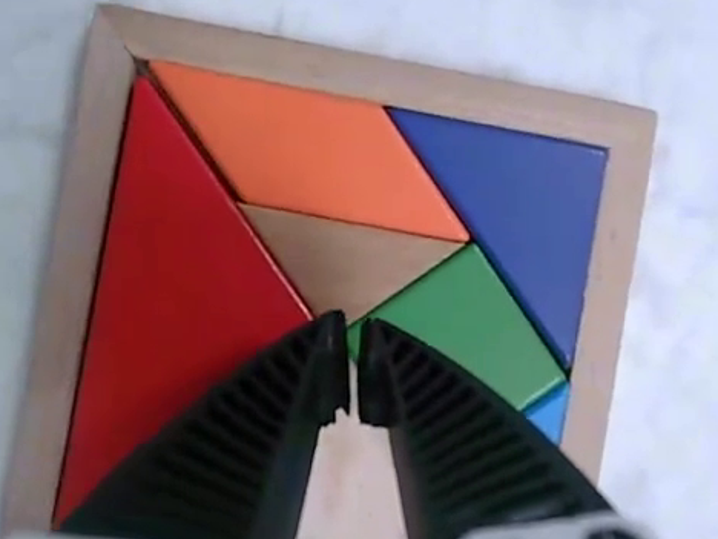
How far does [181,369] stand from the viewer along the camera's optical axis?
5.75 inches

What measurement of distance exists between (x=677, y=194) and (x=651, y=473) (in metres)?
0.063

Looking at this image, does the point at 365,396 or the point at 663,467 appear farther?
the point at 663,467

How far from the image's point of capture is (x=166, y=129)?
14.3 cm

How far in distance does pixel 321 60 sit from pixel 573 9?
2.26 inches

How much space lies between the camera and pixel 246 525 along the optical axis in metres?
0.085

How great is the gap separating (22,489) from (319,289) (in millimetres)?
74

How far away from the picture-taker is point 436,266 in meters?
0.145

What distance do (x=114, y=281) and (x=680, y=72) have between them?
0.131 meters

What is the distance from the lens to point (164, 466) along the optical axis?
9.4 centimetres

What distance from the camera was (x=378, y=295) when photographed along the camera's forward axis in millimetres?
145

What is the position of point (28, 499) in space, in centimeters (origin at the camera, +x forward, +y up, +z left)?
(14.8, -4.7, 6.8)

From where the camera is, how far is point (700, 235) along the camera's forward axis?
0.155 m

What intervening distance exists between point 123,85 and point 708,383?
143 millimetres

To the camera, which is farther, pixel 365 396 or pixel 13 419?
pixel 13 419

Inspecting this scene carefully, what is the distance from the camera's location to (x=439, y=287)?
145 millimetres

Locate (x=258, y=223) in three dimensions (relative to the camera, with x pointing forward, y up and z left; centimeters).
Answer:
(14.4, 1.0, 2.1)

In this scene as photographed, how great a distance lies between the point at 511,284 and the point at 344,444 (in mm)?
49

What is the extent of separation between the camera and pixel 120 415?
147mm

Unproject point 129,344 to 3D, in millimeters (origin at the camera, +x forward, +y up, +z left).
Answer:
(146, -15, 47)
